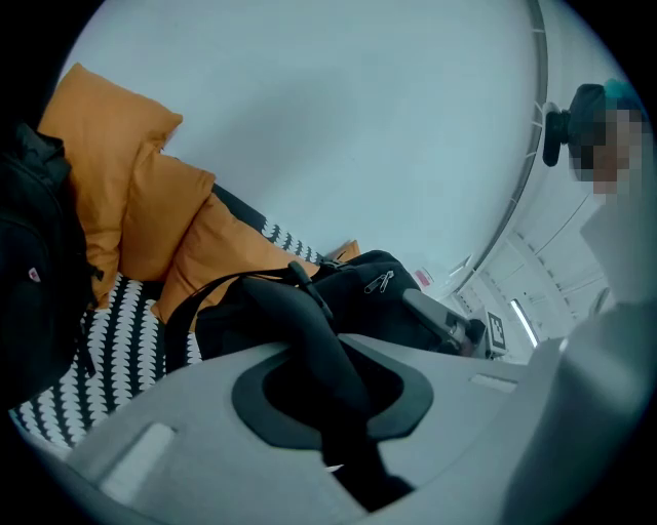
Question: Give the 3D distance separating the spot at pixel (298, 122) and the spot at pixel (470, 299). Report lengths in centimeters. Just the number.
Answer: 717.5

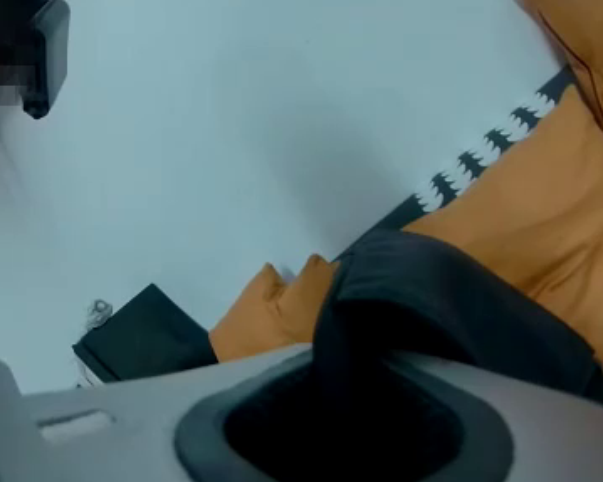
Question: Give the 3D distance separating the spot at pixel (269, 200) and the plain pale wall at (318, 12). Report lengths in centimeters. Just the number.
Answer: 44.2

